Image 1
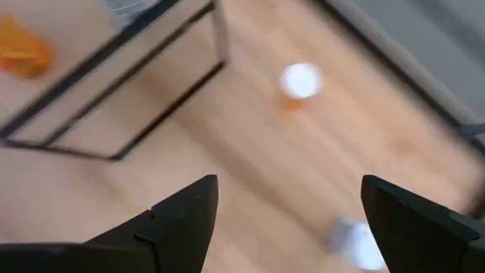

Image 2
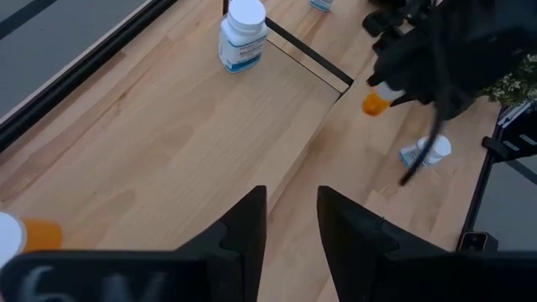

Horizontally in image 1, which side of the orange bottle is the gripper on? Right
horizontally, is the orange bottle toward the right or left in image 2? Right
